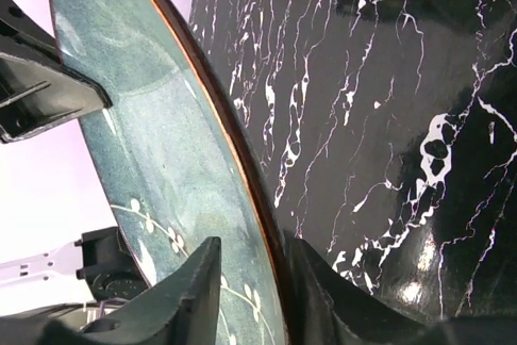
Q: lateral offset of the teal plate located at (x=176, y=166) from the end effector's fingertips. Report lengths in millimeters. Roughly is fine.

37mm left.

how far forward along the approach axis is the teal plate relative to the finger tips
Report lengths in millimeters. Roughly is fine.

53mm.

